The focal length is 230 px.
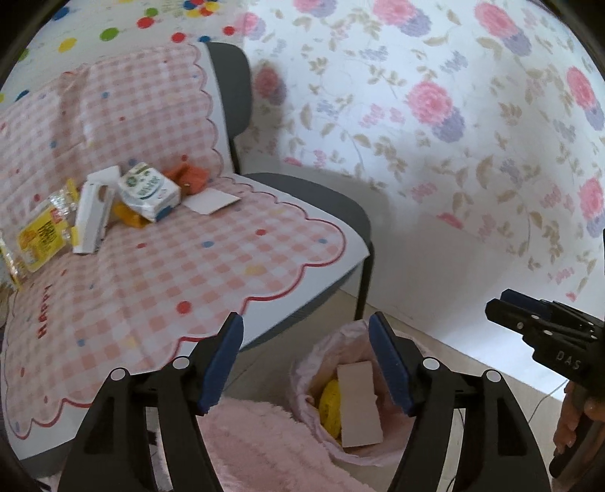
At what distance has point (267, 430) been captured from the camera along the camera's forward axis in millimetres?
158

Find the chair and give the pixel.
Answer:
(340, 206)

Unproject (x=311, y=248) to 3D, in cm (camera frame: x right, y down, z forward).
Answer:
(0.9, -1.1, 28.8)

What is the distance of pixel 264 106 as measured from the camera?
64.5 cm

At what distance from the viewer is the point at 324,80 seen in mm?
496

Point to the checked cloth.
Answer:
[190, 272]

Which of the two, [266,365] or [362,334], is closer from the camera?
[362,334]

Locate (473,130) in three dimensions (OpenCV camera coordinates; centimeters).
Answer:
(37.8, -28.4, 35.7)

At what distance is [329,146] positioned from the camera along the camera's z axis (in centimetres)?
60.5

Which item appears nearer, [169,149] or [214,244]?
[214,244]

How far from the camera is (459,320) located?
61.3 centimetres

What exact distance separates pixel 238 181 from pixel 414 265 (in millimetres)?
528

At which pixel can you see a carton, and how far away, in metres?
[149, 191], 0.314 metres

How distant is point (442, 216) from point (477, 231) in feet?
0.336

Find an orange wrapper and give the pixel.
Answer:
(191,175)

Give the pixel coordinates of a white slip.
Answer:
(212,200)

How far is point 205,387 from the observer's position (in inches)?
2.54

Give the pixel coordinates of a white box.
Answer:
(92, 212)

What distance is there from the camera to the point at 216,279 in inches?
9.33

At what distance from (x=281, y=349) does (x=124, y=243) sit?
1.755 ft

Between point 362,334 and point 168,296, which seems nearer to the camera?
point 168,296

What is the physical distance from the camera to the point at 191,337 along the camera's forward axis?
0.184 m

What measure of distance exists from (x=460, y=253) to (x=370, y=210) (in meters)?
0.282
